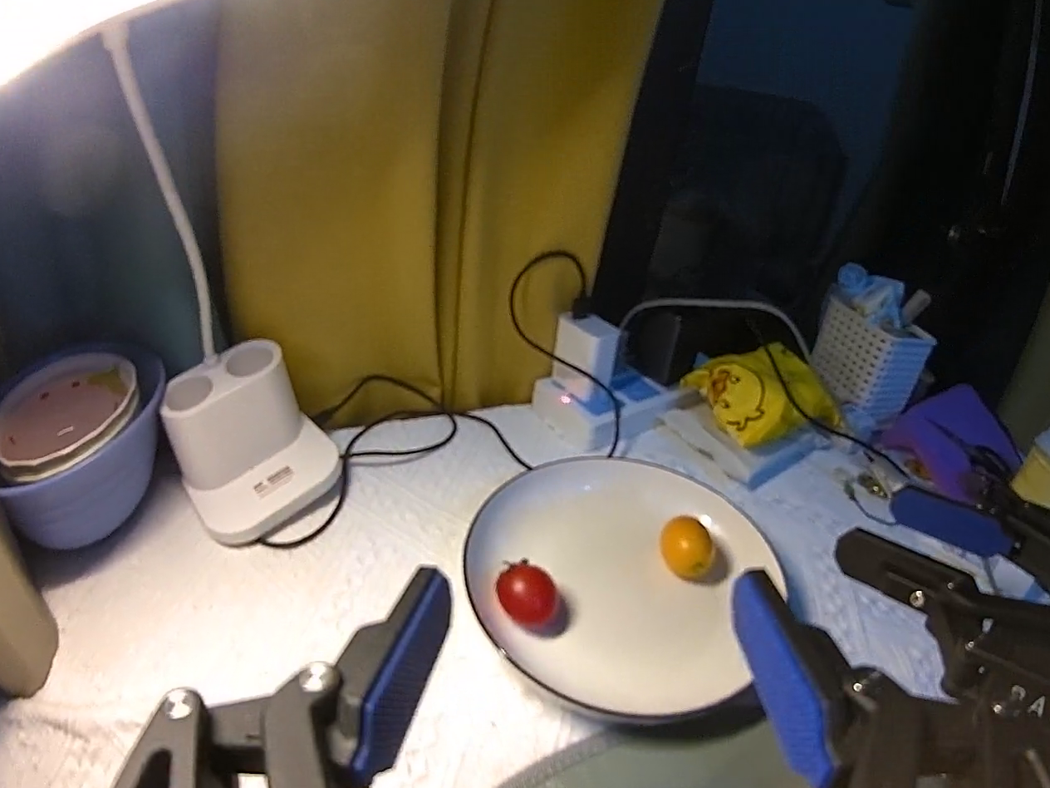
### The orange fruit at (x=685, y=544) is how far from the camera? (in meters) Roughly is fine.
0.28

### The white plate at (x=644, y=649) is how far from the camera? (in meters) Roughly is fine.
0.25

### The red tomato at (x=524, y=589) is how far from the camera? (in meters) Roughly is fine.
0.24

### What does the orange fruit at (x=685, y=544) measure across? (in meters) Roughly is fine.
0.03

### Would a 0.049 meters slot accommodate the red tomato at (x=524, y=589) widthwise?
Yes.

